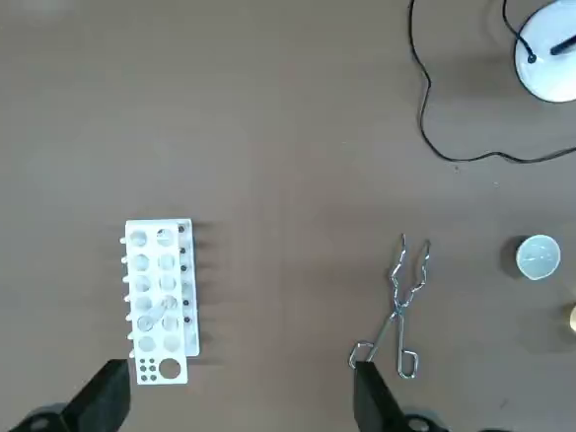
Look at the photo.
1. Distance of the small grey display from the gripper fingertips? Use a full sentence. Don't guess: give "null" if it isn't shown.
null
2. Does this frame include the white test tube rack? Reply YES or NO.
YES
